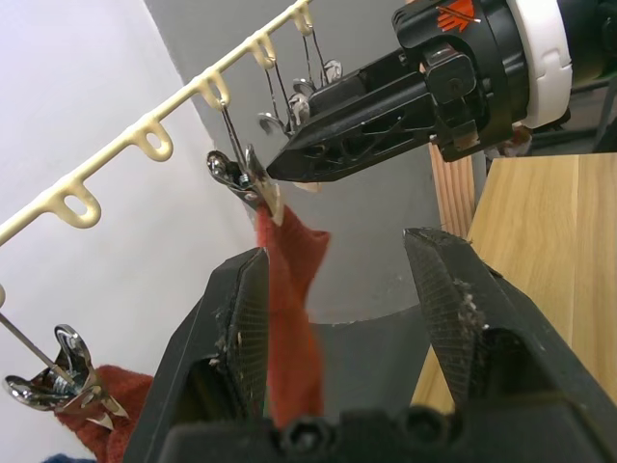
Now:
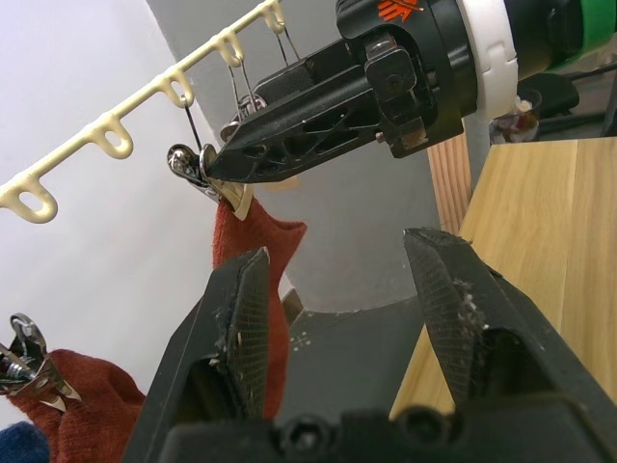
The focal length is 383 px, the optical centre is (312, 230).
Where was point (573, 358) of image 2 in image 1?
on the gripper
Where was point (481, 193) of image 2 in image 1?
[485, 206]
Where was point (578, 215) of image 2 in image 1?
[584, 230]
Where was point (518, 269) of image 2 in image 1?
[526, 283]
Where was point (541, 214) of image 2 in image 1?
[546, 228]
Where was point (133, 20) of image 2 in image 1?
[134, 29]
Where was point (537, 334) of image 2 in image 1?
on the gripper
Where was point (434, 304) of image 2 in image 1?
on the gripper
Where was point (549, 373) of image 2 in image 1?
on the gripper
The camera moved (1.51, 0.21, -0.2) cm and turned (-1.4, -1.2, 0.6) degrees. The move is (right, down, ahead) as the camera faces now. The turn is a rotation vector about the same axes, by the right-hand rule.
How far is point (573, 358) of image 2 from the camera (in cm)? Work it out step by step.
Match in image 1: it moves with the camera, so can't triangulate
Depth ≈ 6.3 cm
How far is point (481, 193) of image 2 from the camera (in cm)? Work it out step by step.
Match in image 1: (485, 206)
Lens distortion: small
With the camera's turn undone = (485, 206) rotated by (1.4, 1.2, -0.6) degrees = (495, 194)
Shift in x = 495 - 481 = 14 px
Pixels from centre = 495 - 312 = 183 px
Depth = (focal length × move right - pixels from centre × move ahead) / shift = (383 × 1.51 - 183 × (-0.2)) / 14 = (578.33 - (-36.6)) / 14 = 614.93 / 14 = 43.9 cm
